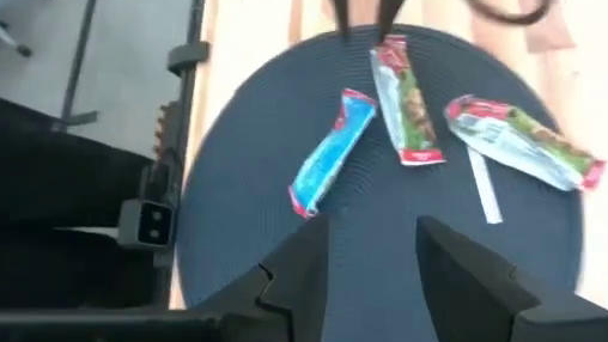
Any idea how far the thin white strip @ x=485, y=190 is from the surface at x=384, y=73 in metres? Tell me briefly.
Around 0.138 m, point to point.
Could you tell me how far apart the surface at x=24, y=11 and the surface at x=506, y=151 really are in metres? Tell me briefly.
About 2.896 m apart.
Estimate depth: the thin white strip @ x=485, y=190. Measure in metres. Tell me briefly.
Maybe 0.308 m.
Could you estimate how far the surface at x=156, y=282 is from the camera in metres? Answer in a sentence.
That's 0.422 m.
